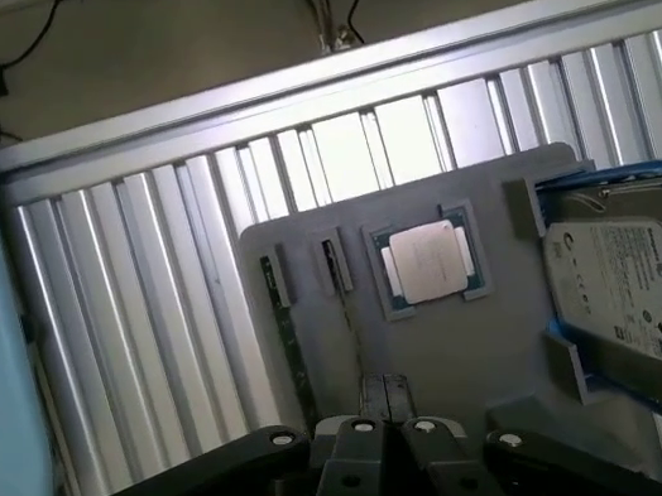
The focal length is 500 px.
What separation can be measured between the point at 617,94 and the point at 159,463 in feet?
1.206

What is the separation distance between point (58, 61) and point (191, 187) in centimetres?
112.2

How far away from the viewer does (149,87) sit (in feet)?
3.856

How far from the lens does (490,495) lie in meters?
0.079

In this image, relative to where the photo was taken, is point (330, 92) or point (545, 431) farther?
point (330, 92)

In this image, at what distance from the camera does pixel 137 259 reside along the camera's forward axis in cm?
31.9

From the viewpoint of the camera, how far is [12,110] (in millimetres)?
1195

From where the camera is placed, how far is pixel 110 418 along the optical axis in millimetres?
320

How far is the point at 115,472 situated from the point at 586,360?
0.294 meters

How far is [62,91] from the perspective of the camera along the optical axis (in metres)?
1.189

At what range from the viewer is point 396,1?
111.5 cm

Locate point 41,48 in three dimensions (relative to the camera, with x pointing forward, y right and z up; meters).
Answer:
(1.193, -0.697, 0.480)

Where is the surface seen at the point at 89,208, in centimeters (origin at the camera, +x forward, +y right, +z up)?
(31.5, -15.2, 2.5)

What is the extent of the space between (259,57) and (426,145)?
0.965 metres

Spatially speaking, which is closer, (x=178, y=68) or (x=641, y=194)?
(x=641, y=194)

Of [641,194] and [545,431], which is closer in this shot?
[641,194]

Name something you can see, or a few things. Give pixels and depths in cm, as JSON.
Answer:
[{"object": "slatted desk", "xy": [133, 294], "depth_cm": 31.7}, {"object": "grey tray", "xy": [447, 359], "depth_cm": 29.8}, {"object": "silver processor chip", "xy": [428, 261], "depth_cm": 28.2}, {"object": "ram", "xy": [286, 335], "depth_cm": 28.3}]

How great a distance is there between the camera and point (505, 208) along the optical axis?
0.960ft
